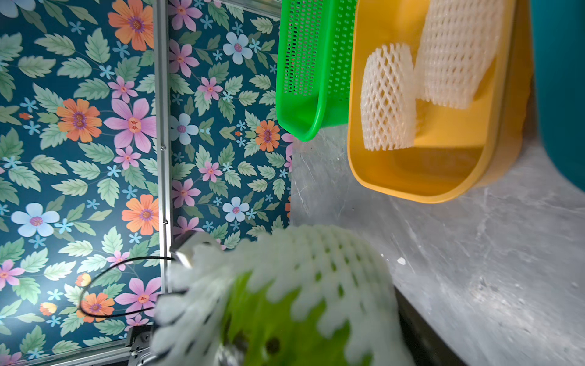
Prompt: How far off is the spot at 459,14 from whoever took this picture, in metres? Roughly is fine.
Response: 0.17 metres

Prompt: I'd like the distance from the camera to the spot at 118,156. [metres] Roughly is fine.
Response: 0.58 metres

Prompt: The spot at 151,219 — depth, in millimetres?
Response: 640 millimetres

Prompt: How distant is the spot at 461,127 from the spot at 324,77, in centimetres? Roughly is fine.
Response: 16 centimetres

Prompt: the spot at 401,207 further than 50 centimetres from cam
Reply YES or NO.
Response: NO

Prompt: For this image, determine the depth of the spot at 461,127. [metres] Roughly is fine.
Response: 0.20 metres

